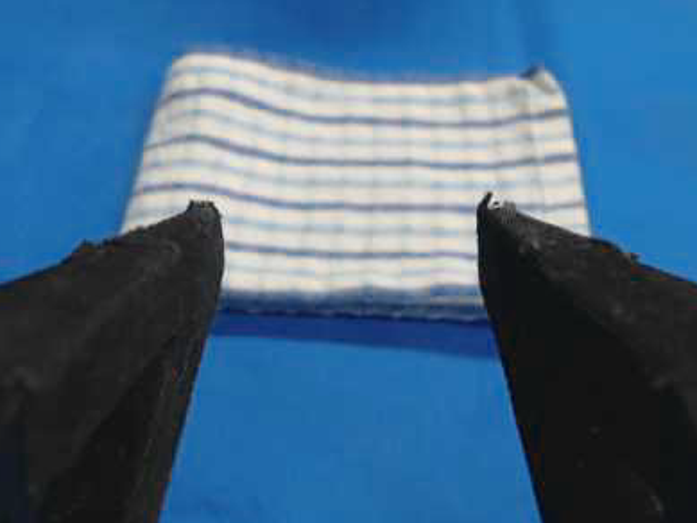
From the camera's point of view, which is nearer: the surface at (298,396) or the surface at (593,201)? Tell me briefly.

Going with the surface at (298,396).

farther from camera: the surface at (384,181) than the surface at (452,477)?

Yes.

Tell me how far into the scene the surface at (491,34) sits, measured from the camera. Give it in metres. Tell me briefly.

Close to 0.554 m.

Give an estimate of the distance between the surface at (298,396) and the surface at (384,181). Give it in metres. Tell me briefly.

Roughly 0.109 m in a straight line.

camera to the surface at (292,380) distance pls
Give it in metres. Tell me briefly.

Roughly 0.411 m.

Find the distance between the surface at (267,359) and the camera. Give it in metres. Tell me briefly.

Roughly 0.418 m.

